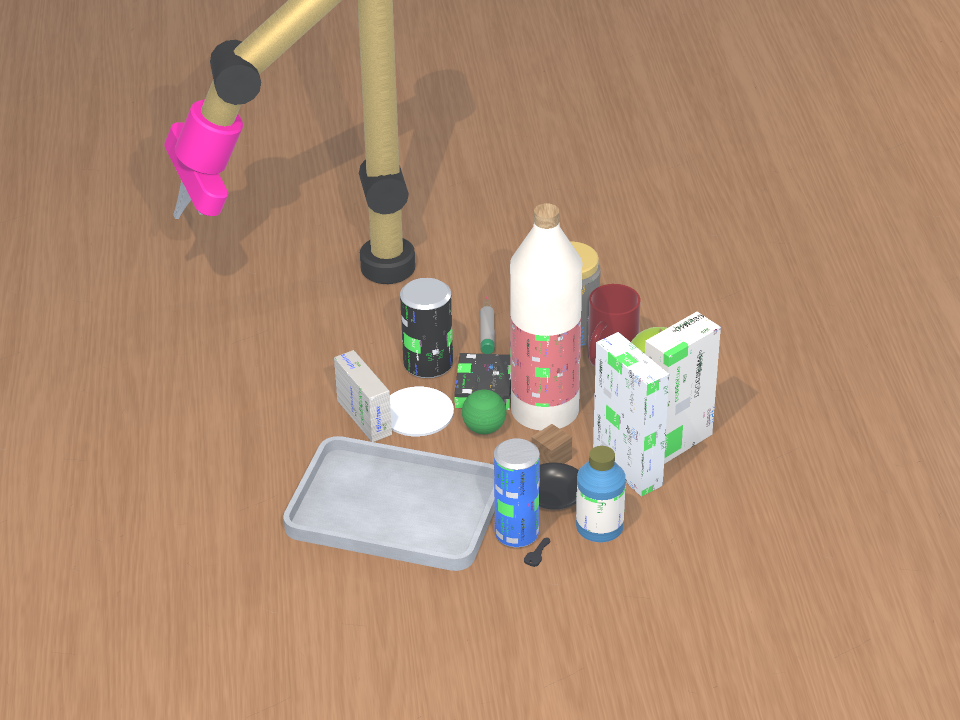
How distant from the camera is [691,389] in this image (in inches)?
96.80

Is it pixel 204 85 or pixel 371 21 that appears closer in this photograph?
pixel 371 21

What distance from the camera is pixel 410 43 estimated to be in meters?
3.305

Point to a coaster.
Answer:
[420, 411]

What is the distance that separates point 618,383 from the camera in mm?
2398

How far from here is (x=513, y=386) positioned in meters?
2.544

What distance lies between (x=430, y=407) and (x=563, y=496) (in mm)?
238

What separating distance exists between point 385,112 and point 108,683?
0.846 m

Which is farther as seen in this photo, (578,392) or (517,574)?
(578,392)

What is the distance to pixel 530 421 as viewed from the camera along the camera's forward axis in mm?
2551

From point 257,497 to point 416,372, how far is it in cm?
29.5

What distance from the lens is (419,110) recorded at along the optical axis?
3.146 metres

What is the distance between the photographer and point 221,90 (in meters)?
2.534

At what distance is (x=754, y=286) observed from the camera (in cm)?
278.2

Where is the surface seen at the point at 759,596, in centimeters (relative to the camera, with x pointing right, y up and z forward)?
(32.4, -27.4, 232.5)

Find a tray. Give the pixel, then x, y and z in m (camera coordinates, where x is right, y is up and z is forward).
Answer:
(393,503), at (-0.106, -0.175, 2.450)

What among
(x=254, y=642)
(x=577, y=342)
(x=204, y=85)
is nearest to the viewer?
(x=254, y=642)

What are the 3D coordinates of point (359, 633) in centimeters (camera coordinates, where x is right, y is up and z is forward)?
(-13.8, -31.2, 228.9)

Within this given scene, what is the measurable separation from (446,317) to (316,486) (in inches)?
11.27
